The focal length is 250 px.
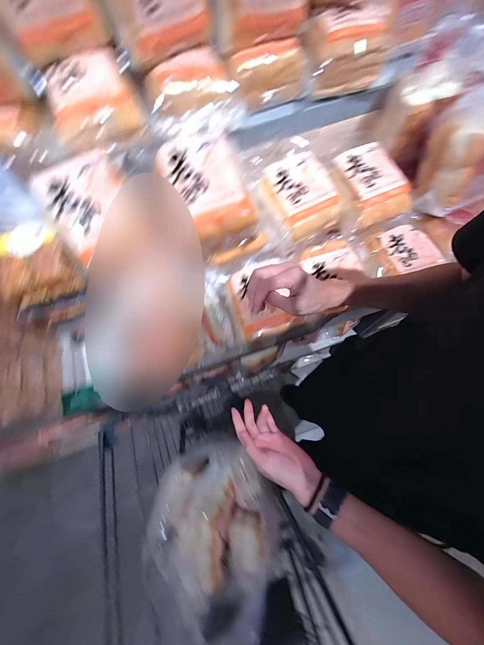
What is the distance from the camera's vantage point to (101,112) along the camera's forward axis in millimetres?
437

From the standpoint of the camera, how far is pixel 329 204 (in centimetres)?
54.7

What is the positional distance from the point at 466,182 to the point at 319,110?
34.5cm

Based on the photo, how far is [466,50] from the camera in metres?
0.495

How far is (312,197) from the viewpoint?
54.5 centimetres

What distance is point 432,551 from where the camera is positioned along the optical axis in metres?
0.317

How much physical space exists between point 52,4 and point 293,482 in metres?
0.796

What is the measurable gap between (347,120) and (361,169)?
0.158 m

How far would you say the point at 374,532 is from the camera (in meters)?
0.339

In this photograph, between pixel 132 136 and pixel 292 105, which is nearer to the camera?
pixel 132 136

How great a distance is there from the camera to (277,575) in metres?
0.727

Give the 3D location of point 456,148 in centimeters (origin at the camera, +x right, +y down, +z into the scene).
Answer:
(43.0, -35.0, 50.9)

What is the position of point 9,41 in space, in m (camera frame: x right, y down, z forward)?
(-0.353, -0.427, 0.385)

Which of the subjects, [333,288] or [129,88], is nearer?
[333,288]

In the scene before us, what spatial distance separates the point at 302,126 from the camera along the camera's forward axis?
576 millimetres

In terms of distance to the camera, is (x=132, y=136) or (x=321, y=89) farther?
(x=321, y=89)

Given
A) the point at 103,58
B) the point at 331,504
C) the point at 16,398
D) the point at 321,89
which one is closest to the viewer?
the point at 331,504

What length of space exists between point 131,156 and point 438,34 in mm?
611

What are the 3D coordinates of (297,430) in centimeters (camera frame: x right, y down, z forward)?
(29.6, 57.6, 134.5)

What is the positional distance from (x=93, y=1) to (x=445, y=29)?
0.608 m

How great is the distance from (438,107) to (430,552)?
0.779 meters

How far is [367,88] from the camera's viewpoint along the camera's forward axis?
0.547 metres

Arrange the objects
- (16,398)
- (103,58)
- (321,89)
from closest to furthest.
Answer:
(103,58), (16,398), (321,89)
